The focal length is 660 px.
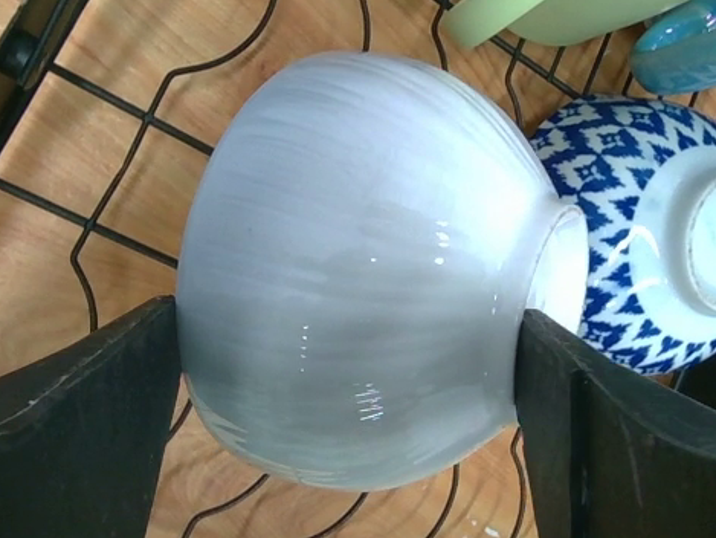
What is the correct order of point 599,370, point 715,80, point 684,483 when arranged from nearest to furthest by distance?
point 684,483, point 599,370, point 715,80

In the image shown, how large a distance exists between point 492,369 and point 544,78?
0.184 m

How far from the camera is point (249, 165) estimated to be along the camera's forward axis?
129 millimetres

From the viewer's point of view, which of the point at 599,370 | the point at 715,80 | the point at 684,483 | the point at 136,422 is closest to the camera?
the point at 684,483

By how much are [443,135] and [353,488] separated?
0.250 feet

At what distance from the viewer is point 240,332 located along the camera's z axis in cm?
12.8

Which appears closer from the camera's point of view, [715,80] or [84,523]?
[84,523]

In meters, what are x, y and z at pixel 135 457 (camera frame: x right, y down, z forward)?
(-0.040, 0.034, 0.120)

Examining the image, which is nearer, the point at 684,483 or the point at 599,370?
the point at 684,483

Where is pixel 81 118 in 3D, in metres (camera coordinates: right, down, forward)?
(-0.092, -0.050, 0.217)

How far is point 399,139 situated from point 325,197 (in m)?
0.018

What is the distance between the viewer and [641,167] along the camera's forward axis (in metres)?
0.217

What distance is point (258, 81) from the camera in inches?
9.33

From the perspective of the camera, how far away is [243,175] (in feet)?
0.422

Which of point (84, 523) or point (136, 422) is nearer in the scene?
point (84, 523)

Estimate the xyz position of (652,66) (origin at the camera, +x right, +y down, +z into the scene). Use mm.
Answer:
(103, -71, 223)

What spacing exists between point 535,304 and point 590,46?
19.0 cm

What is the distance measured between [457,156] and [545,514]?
0.068m

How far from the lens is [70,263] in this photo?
0.220 m

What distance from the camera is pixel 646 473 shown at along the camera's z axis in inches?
2.88

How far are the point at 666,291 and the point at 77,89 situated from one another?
208 millimetres

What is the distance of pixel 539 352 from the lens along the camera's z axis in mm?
119

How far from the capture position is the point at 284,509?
25.4cm
